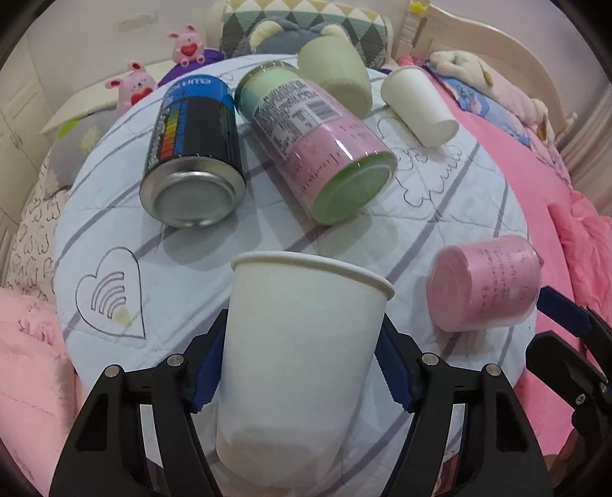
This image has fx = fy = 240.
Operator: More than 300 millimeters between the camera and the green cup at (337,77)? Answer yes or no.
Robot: no
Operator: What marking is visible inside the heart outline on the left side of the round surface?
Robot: A rainbow-like set of arcs
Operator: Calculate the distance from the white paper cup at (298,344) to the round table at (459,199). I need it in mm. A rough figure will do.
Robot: 220 millimeters
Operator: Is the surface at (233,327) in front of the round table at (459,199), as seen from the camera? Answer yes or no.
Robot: yes
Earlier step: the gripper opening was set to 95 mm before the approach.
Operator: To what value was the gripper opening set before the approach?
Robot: 95 mm
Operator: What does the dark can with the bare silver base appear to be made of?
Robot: The can appears to be made of metal.
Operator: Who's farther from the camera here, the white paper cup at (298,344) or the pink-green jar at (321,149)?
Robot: the pink-green jar
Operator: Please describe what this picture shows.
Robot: A black gripper holds a white cup above a round, pale surface on which cups and cans lie, with pink bedding and plush toys in the background.
